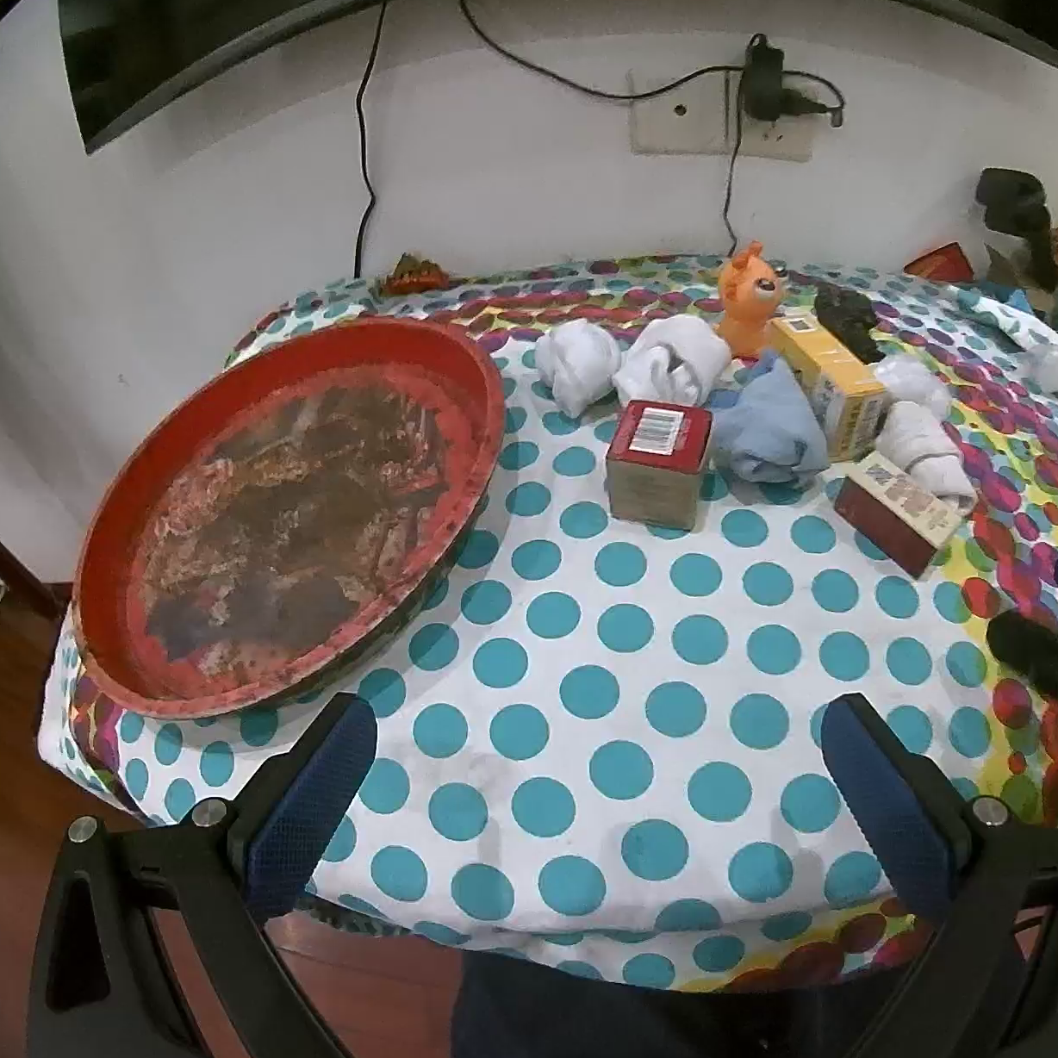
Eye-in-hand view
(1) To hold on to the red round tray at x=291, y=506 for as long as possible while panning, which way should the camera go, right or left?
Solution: left
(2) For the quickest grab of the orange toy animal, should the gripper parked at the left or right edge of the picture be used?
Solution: right
